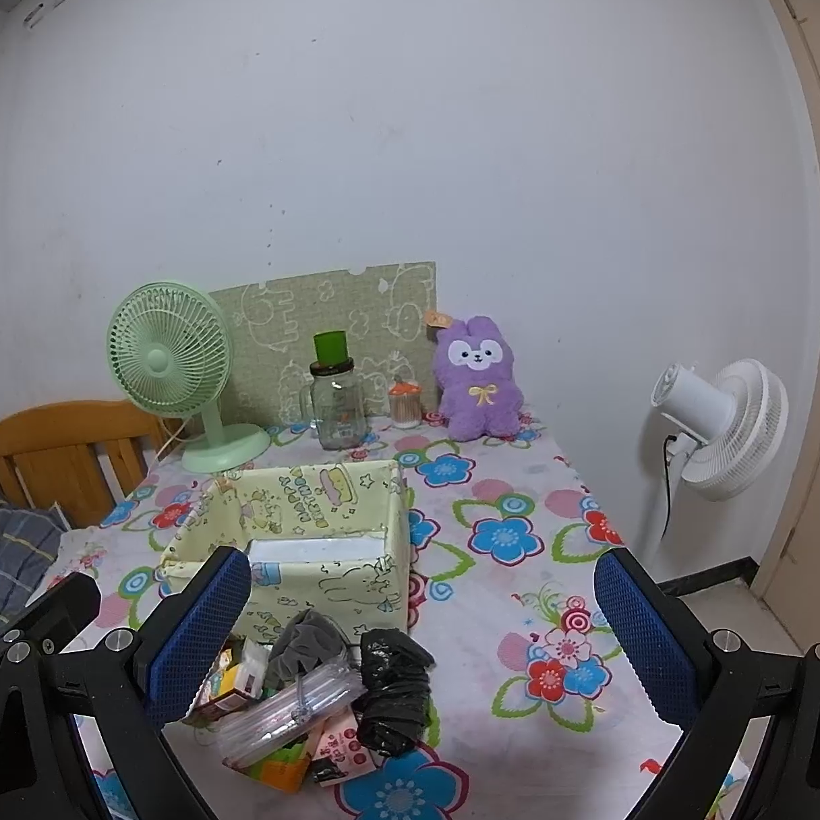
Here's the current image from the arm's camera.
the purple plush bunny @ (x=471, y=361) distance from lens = 66.5 cm
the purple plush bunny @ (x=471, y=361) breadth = 12.2 cm
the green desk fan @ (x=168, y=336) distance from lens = 50.0 cm
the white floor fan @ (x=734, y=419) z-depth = 59.9 cm
